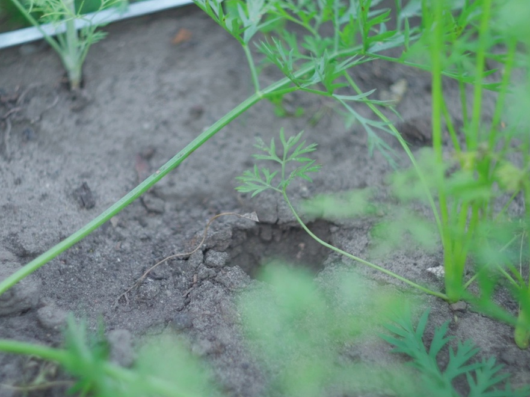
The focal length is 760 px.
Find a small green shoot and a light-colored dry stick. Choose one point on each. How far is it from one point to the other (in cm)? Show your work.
Small green shoot: pixel (283, 181), depth ≈ 32.2 cm
Light-colored dry stick: pixel (187, 255), depth ≈ 34.6 cm
Offset in the image plane ≈ 5.3 cm
Depth offset = 34.6 - 32.2 = 2.4 cm
Total distance = sqrt(offset in the image plane^2 + depth offset^2) = sqrt(5.3^2 + 2.4^2) = 5.8 cm
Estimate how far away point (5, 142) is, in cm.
38.6
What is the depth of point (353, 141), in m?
0.40
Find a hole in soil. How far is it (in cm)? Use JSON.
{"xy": [279, 246], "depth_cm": 36.0}
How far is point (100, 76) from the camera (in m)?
0.42
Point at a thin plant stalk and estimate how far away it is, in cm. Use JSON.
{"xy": [107, 214], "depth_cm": 30.6}
